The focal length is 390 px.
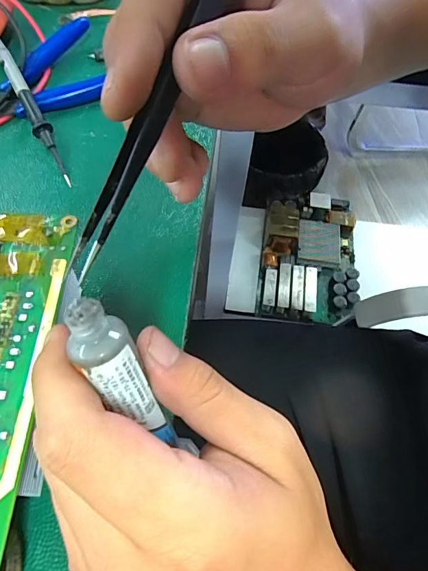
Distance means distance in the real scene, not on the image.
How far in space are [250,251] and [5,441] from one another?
0.808m

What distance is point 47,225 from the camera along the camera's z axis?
18.0 cm

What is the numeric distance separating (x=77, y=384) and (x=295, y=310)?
74.7 cm

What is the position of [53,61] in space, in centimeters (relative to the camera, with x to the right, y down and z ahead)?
(-12.1, -16.8, 29.0)

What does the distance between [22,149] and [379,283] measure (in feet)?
2.916

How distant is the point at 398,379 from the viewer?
40.4cm

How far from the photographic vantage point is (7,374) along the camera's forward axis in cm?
14.6

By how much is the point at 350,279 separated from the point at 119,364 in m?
0.822

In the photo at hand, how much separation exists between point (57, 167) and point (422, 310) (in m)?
0.370

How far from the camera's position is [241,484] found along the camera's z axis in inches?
4.37

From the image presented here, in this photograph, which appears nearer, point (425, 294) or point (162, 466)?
point (162, 466)

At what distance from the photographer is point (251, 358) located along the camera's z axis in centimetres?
43.3

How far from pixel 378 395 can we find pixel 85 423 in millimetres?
374

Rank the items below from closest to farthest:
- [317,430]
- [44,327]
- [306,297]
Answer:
[44,327]
[317,430]
[306,297]

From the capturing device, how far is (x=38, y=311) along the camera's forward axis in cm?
15.9

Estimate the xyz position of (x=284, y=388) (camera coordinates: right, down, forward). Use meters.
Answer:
(0.077, 0.113, 0.423)

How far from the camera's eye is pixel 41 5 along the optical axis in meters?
0.339

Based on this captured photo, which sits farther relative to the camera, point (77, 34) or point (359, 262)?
point (359, 262)

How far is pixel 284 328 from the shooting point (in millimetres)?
471

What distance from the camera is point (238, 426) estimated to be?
12.5 centimetres

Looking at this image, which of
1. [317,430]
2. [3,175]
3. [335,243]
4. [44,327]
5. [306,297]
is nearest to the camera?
[44,327]

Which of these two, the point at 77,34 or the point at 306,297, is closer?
the point at 77,34

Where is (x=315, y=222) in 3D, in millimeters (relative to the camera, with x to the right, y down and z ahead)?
(249, -153, 951)
